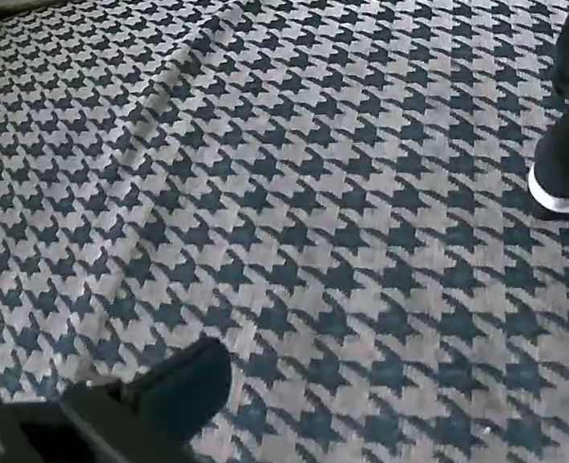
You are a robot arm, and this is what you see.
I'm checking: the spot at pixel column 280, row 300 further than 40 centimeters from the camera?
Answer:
No
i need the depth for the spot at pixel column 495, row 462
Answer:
17.9 centimeters
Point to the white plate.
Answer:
Not in this picture
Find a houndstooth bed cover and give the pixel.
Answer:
column 266, row 164
